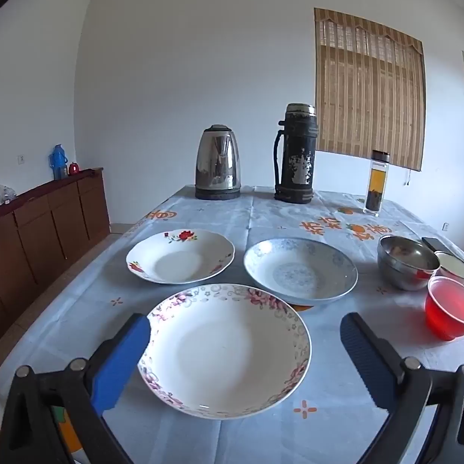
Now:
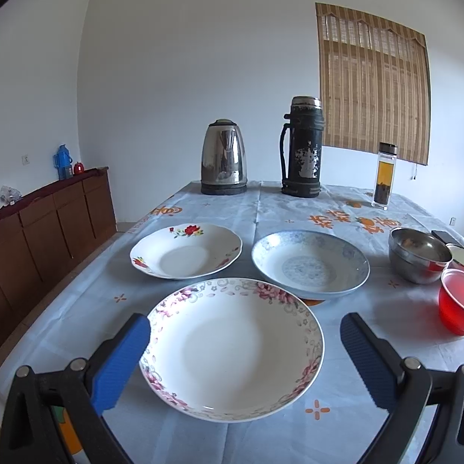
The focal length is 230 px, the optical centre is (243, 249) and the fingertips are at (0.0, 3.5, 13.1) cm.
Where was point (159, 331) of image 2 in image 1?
[155, 334]
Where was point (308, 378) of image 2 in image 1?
[296, 379]
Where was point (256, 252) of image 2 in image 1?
[248, 258]
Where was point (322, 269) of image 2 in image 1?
[312, 275]
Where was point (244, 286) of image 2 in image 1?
[236, 292]
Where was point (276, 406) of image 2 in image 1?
[266, 405]
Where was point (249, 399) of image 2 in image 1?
[242, 398]
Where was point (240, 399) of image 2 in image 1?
[232, 398]
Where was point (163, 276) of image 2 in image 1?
[158, 281]
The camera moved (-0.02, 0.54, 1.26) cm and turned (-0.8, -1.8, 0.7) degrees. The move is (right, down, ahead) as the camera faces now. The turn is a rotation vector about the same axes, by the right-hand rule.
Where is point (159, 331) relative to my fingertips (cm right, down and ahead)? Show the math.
Same point in image 1: (155, 334)
Lens distortion: too large to triangulate
Estimated depth ≈ 21.7 cm
Right of the camera ≈ -8.8 cm
Down from the camera ≈ 8.5 cm
Offset = (right, down, depth) - fingertips = (-8.8, 8.5, 21.7) - (0.0, 3.5, 13.1) = (-8.8, 5.0, 8.6) cm
Is that point where the fingertips would close? no
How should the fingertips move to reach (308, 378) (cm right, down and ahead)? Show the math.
Same point in image 1: (296, 379)
Lens distortion: too large to triangulate
Estimated depth ≈ 16.0 cm
Right of the camera ≈ 5.3 cm
Down from the camera ≈ 10.4 cm
Offset = (right, down, depth) - fingertips = (5.3, 10.4, 16.0) - (0.0, 3.5, 13.1) = (5.3, 6.9, 2.9) cm
Is that point where the fingertips would close? no
